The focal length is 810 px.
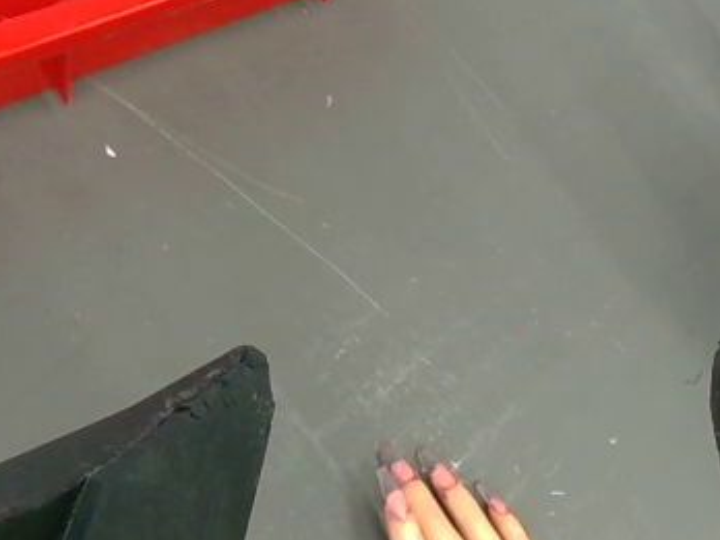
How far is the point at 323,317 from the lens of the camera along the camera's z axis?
403 millimetres

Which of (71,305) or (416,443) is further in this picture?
(416,443)

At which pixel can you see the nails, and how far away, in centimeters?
(431, 476), 38.7 centimeters

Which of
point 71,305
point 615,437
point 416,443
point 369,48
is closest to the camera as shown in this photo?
point 71,305

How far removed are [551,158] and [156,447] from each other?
40.0cm

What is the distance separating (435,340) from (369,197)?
8.3cm

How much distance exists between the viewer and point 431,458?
39.5 centimetres

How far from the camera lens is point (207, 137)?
1.356ft

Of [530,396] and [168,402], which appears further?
[530,396]

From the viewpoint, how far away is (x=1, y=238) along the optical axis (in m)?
0.373

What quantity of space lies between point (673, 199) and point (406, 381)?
0.218 m

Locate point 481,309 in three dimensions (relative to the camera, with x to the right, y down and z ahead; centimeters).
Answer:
(6.5, 2.1, 42.9)

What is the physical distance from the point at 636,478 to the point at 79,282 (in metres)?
0.297

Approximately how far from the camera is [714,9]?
21.82 inches

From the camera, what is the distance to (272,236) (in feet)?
1.338

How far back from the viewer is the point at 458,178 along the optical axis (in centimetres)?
44.9

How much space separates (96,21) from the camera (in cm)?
33.0

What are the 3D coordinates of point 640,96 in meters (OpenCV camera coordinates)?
(0.183, -0.114, 0.508)
